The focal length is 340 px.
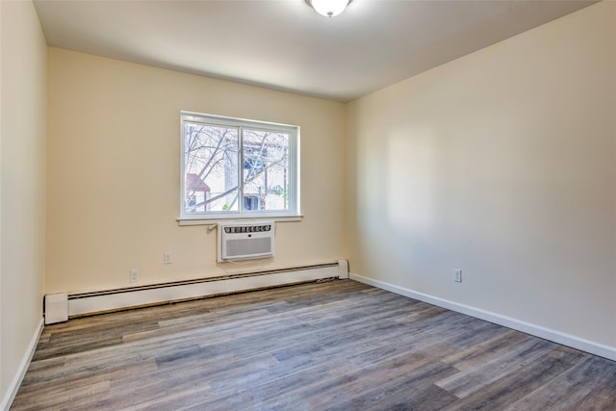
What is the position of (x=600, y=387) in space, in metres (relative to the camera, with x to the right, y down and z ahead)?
(1.63, 1.01, 1.88)

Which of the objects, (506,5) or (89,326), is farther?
(89,326)

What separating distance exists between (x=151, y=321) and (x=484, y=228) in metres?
2.98

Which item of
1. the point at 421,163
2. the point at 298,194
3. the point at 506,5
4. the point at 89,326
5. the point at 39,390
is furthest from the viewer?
the point at 298,194

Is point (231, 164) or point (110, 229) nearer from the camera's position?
point (110, 229)

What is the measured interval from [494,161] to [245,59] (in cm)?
239

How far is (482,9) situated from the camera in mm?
2305

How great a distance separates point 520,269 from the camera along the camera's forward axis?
106 inches

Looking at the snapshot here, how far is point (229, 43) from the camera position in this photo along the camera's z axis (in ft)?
9.25

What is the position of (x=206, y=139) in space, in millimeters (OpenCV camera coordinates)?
(-1122, -734, 3729)

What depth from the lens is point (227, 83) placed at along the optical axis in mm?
3729

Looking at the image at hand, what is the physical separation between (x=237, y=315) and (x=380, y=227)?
1955 millimetres

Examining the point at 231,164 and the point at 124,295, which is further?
the point at 231,164

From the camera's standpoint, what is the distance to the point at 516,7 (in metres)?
2.28

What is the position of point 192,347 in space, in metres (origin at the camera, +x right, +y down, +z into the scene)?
(-0.81, 1.00, 2.38)

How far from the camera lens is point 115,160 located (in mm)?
3170

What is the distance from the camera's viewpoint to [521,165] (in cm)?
268

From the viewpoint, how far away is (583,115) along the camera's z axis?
2.33m

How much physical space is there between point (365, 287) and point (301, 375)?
221 cm

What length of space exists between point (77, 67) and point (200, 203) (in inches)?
64.6

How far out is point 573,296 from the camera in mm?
2391

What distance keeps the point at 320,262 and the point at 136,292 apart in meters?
2.16

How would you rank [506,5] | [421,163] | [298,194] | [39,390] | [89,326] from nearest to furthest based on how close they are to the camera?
[39,390] → [506,5] → [89,326] → [421,163] → [298,194]
